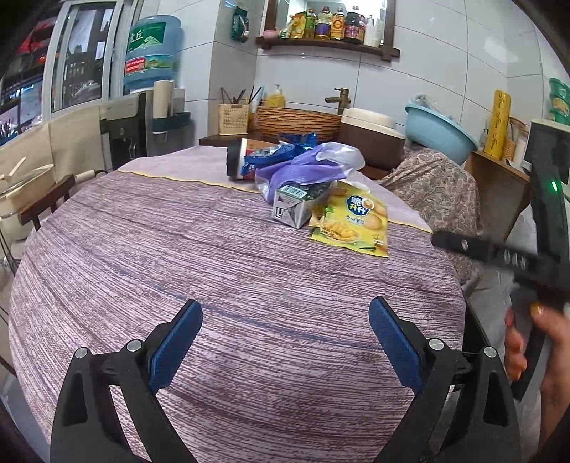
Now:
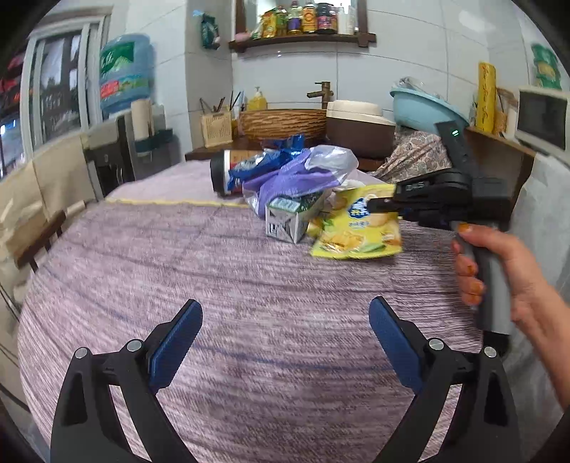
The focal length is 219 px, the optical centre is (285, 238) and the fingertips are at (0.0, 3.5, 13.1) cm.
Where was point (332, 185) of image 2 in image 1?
[338, 177]
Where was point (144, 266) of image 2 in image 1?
[153, 231]
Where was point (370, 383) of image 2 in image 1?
[354, 358]
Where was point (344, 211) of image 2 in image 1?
[343, 201]
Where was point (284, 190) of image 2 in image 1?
[294, 178]
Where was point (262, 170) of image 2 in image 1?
[276, 159]
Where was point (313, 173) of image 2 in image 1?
[322, 164]
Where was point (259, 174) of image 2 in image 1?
[273, 163]
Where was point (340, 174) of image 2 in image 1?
[346, 168]
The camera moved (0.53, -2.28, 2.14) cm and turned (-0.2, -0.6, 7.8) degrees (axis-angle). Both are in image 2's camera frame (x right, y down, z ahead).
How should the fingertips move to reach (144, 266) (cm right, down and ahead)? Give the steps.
Same point in image 1: (153, 231)
Lens distortion: too large to triangulate
Depth ≈ 23.9 cm
Right of the camera ≈ -18.2 cm
Down from the camera ≈ 3.5 cm
Offset = (right, down, depth) - fingertips = (-18.2, 3.5, 23.9) - (0.0, 3.5, 13.1) = (-18.2, 0.0, 10.8) cm
Is that point where the fingertips would close? no
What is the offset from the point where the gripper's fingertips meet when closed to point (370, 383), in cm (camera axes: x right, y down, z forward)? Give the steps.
Same point in image 1: (354, 358)
Lens distortion: too large to triangulate
Depth ≈ 13.1 cm
Right of the camera ≈ 6.5 cm
Down from the camera ≈ 11.0 cm
Offset = (right, down, depth) - fingertips = (6.5, 11.0, 13.1) - (0.0, 3.5, 13.1) = (6.5, 7.5, 0.0) cm
Is that point where the fingertips would close? no
